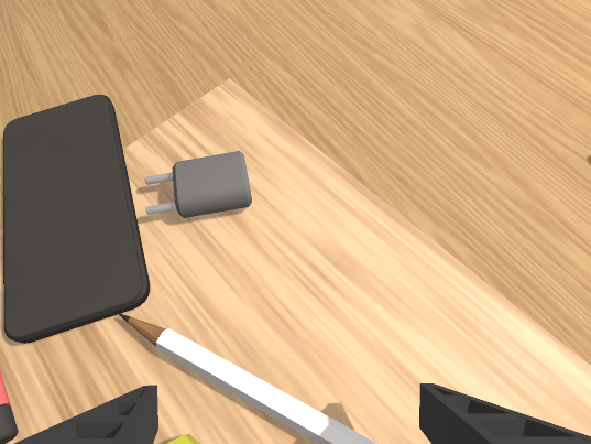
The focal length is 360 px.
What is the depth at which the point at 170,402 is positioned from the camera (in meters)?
0.14

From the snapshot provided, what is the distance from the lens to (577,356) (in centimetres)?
16.7

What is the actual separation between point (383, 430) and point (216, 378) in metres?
0.07

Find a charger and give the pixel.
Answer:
(206, 185)

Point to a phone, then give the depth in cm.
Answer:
(68, 222), 17.4 cm

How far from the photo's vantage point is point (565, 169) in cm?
21.2

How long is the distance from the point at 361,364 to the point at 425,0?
0.821 ft

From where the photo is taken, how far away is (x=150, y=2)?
27.6cm

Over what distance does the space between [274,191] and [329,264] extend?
0.05 meters

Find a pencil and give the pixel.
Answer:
(275, 402)

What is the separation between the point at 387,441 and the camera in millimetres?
146

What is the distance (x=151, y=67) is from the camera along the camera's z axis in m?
0.24

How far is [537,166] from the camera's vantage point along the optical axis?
0.21 m

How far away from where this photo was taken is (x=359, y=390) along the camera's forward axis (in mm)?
154

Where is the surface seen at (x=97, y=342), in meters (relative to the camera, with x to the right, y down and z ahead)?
(-0.093, 0.057, 0.155)

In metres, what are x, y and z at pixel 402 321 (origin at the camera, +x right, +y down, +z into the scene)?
(0.045, 0.044, 0.169)
